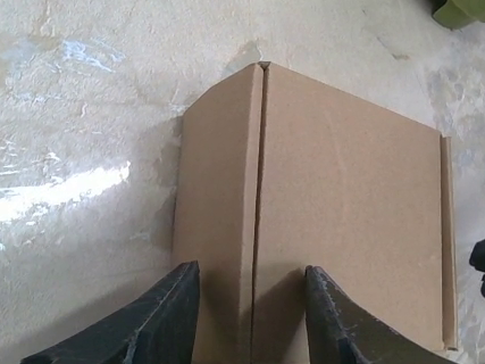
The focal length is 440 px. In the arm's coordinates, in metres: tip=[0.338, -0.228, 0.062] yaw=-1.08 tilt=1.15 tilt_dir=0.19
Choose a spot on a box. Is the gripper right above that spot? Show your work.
Box: at (302, 174)
Spot straight below the gripper: (250, 274)
Gap right in the picture ≈ 0.014 m
Gap up in the picture ≈ 0.035 m
Picture right, in the arm's axes = (cos(yaw), sin(yaw)) = (cos(-1.08), sin(-1.08)) = (0.471, -0.882)
Picture up, in the arm's axes = (-sin(yaw), cos(yaw)) = (0.882, 0.471)
Move = gap right × picture right + gap up × picture up = 0.014 × (0.471, -0.882) + 0.035 × (0.882, 0.471) = (0.037, 0.004) m
New position = tip + move = (0.338, -0.228) + (0.037, 0.004) = (0.375, -0.224) m
Distance to move = √(0.037² + 0.004²) = 0.037 m
Lined up (within 0.02 m)? 0.037 ≥ 0.02, so no
